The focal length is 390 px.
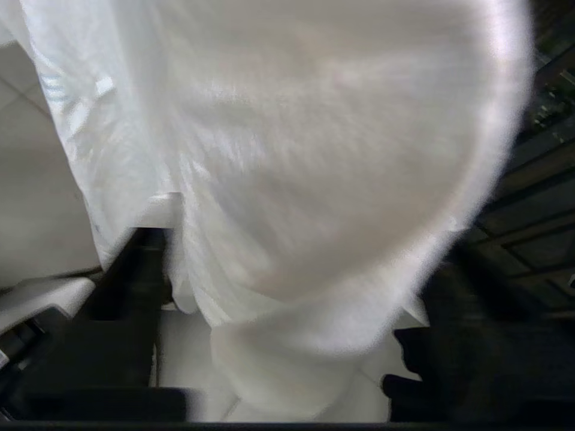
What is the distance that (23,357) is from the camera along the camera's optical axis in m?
0.864

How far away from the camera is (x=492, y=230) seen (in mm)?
938

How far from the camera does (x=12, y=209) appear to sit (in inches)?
43.21

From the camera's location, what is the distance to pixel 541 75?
0.616m

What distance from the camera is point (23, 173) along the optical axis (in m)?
1.140

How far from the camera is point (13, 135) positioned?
116.8 cm

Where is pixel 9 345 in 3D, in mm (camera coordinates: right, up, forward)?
(-683, -320, 885)

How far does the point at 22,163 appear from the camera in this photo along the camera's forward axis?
1.148m

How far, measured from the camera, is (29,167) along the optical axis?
115.1 cm

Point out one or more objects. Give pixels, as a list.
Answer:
- sleeve (293,180)

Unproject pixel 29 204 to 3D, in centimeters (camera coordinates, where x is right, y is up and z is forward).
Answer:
(-79.1, 3.4, 111.6)
